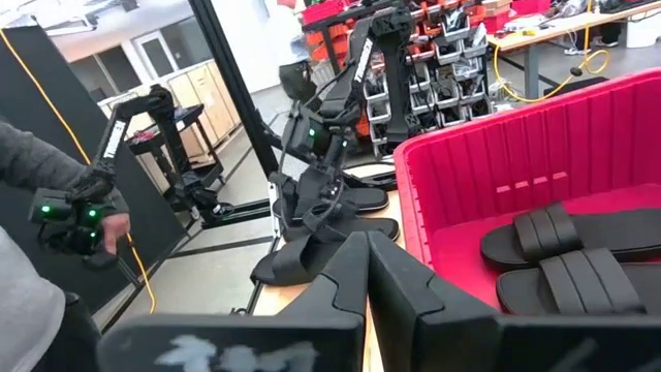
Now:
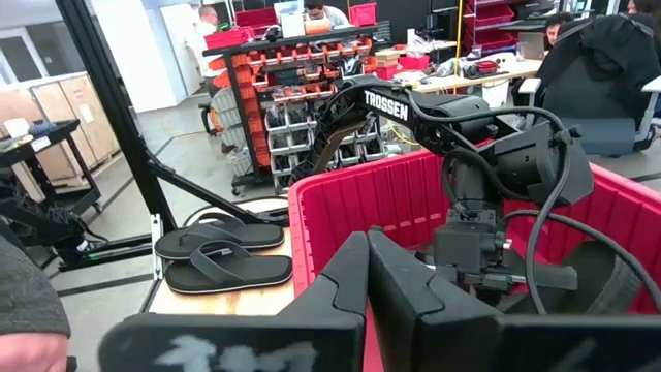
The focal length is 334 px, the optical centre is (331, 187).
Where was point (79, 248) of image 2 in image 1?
[214, 210]
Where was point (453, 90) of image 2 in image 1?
[585, 31]
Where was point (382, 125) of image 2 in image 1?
[491, 83]
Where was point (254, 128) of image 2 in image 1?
hidden
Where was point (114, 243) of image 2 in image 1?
[239, 206]
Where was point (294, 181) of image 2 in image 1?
[397, 144]
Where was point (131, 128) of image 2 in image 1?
[249, 105]
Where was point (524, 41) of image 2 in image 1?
out of view
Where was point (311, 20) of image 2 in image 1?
out of view
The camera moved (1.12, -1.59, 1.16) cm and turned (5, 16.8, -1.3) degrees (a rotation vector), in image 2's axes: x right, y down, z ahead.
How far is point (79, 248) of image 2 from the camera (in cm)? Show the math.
In image 1: (214, 210)
Lens distortion: small
Without the rotation = (214, 210) rotated by (-5, -16.8, 1.3) degrees = (84, 242)
Shift in y = 242 - 248 = -6 px, too small to triangulate
Depth by eye: about 81.2 cm
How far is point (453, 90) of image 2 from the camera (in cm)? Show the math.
In image 1: (585, 31)
Lens distortion: small
Without the rotation = (585, 31) rotated by (-5, -16.8, 1.3) degrees = (453, 89)
Shift in y = 89 - 90 = -1 px, too small to triangulate
Depth by eye: about 239.5 cm
